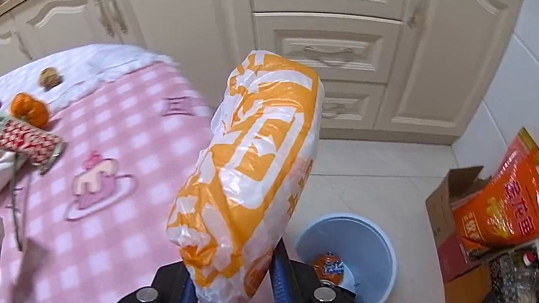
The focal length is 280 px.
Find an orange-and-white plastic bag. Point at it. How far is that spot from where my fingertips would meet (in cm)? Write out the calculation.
Where the fingertips would meet: at (238, 248), depth ≈ 12.9 cm
Orange-and-white plastic bag: at (248, 182), depth ≈ 9.1 cm
Ahead = object depth - fingertip depth = 9.1 - 12.9 = -3.8 cm
Right of the fingertips ≈ 0.3 cm
Down from the fingertips ≈ -3.3 cm
Distance = √(ahead² + right² + down²) = √((-3.8)² + 0.3² + (-3.3)²) = 5.0 cm
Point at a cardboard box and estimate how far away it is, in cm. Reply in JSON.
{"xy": [440, 212], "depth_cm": 71.4}
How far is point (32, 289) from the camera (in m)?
0.133
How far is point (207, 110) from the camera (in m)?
0.199
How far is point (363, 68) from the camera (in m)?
0.744
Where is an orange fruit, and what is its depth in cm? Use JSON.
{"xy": [29, 109], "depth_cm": 19.5}
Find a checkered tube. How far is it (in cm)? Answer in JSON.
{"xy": [27, 141], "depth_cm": 17.7}
